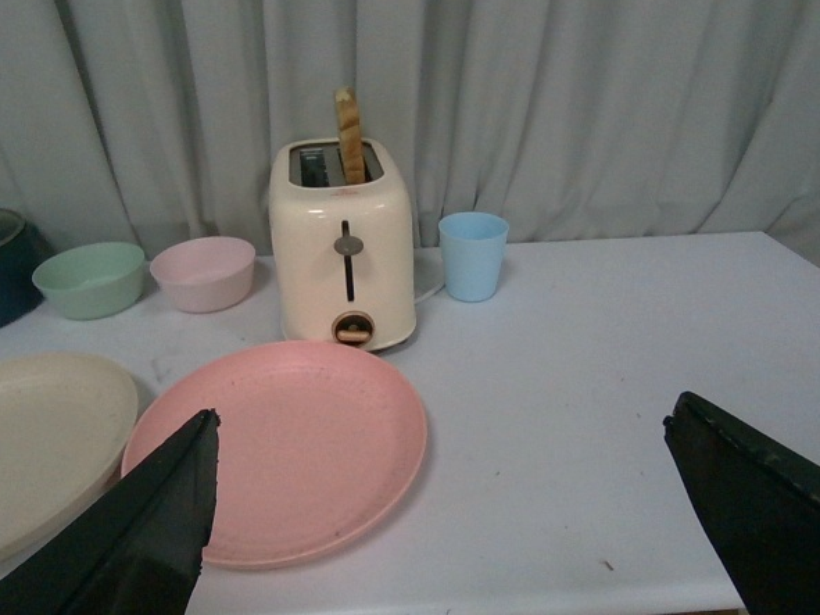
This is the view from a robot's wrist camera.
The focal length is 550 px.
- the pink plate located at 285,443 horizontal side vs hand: left
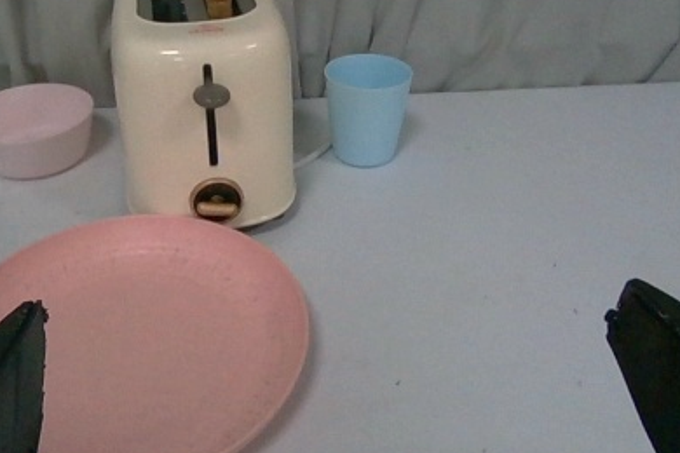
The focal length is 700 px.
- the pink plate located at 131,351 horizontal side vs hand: left
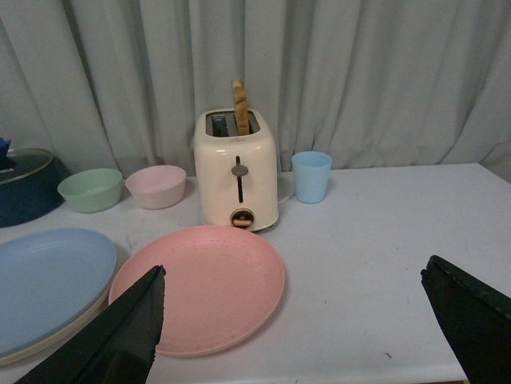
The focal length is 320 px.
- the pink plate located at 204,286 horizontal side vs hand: left
